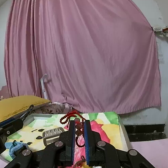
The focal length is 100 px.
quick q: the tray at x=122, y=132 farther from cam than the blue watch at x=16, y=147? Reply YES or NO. YES.
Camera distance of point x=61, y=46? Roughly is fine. 129 cm.
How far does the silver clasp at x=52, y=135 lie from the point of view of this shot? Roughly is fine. 21 cm.
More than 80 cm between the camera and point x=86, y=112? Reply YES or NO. YES.
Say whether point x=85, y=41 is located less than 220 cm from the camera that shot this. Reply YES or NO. YES.
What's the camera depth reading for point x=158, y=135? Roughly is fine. 111 cm.
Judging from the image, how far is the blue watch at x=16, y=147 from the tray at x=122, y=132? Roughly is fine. 27 cm.
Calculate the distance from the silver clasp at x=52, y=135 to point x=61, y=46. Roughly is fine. 126 cm.
